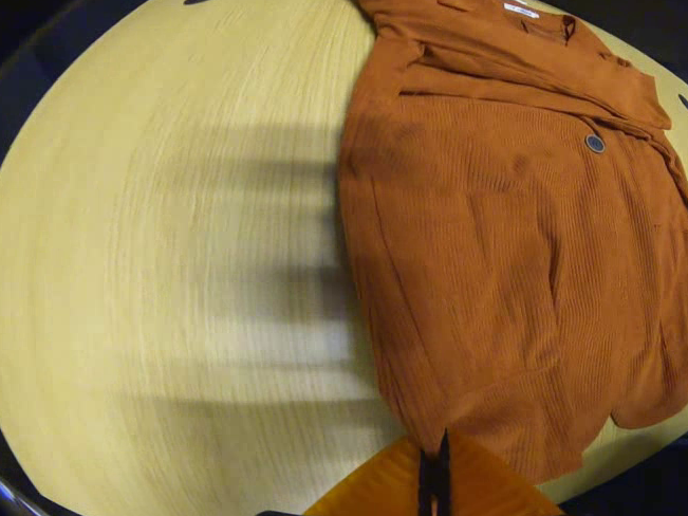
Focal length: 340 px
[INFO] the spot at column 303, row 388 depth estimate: 7.6 in
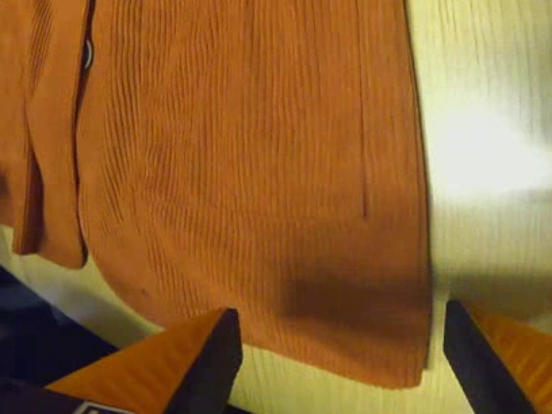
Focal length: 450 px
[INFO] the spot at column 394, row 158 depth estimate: 5.7 in
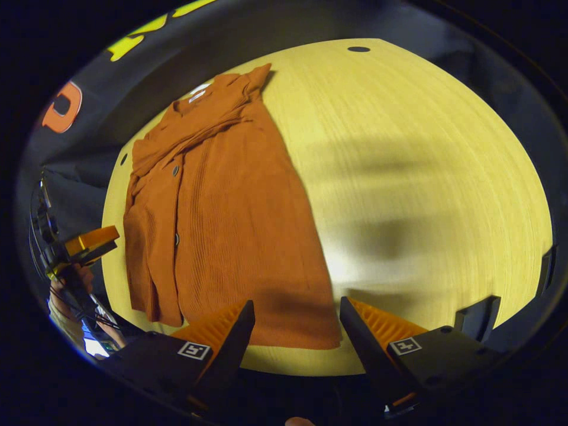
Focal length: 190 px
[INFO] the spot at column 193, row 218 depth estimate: 9.3 in
